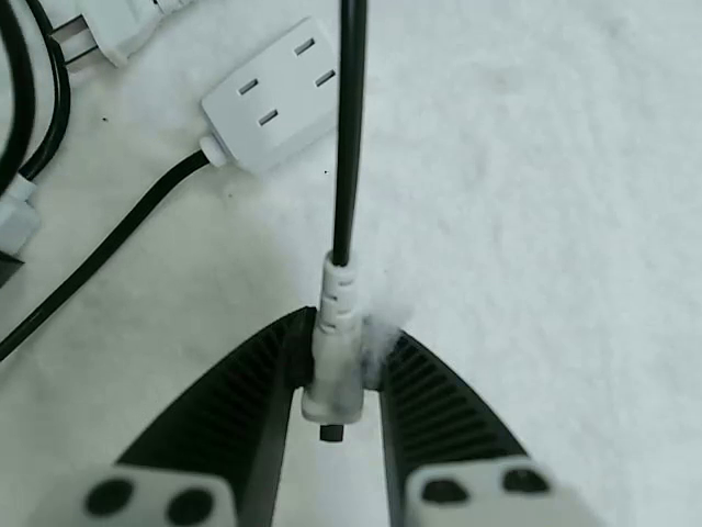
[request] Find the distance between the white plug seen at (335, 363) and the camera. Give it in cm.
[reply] ~12.5 cm
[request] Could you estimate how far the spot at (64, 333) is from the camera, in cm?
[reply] ~18.2 cm
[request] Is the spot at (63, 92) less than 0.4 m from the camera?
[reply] yes
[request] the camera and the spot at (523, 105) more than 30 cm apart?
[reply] no
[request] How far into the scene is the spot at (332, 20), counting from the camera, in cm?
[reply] ~17.5 cm
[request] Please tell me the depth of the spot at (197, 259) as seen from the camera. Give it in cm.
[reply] ~17.8 cm
